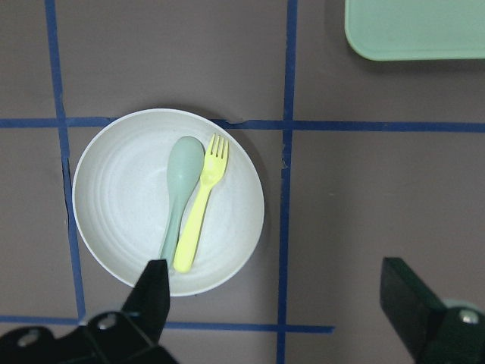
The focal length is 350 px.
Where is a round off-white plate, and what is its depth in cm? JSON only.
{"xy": [120, 193], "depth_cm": 38.6}
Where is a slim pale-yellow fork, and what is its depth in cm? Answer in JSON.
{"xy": [217, 149], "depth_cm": 36.6}
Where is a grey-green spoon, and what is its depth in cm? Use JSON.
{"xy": [186, 158], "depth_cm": 36.4}
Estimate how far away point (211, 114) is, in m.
0.368
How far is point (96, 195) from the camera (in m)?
0.376
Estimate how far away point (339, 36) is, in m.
0.344
